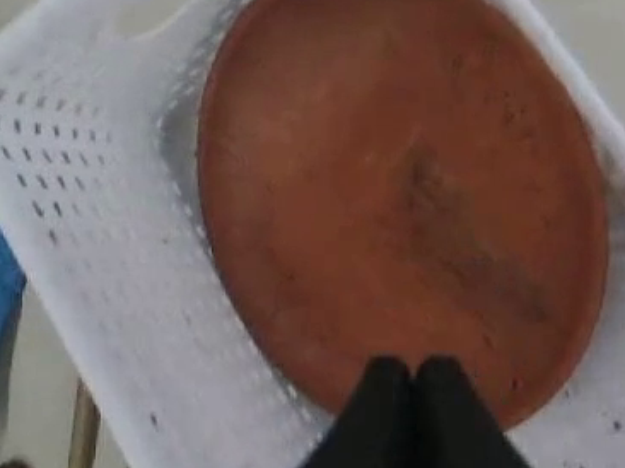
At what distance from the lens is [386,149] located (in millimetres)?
248

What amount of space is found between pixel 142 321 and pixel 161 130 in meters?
0.08

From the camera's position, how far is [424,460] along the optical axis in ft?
0.31

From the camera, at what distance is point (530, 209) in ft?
0.72

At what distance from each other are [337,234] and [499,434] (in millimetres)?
177

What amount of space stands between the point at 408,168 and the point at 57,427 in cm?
19.0

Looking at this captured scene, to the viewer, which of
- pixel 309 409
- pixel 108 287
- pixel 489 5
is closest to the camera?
pixel 489 5

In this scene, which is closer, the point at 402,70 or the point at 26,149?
the point at 402,70

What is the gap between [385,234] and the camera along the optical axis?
25.7cm

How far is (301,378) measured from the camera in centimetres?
28.4

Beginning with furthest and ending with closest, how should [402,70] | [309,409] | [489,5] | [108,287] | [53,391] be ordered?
[53,391] → [309,409] → [108,287] → [402,70] → [489,5]

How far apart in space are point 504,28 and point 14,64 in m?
0.14

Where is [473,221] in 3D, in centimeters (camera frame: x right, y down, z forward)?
(4.6, -0.4, 23.4)

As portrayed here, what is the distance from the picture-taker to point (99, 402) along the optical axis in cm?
23.4

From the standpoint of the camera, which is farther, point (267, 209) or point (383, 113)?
point (267, 209)

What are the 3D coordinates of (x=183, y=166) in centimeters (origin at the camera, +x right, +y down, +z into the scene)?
(-4.8, -2.5, 31.9)

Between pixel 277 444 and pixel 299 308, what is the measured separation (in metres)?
0.04

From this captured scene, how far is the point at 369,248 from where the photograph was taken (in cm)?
26.2

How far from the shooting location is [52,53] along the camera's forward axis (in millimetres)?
248

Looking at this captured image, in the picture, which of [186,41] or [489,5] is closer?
[489,5]

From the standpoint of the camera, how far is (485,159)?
0.23 m

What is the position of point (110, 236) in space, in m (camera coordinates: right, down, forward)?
(-0.065, 0.001, 0.281)
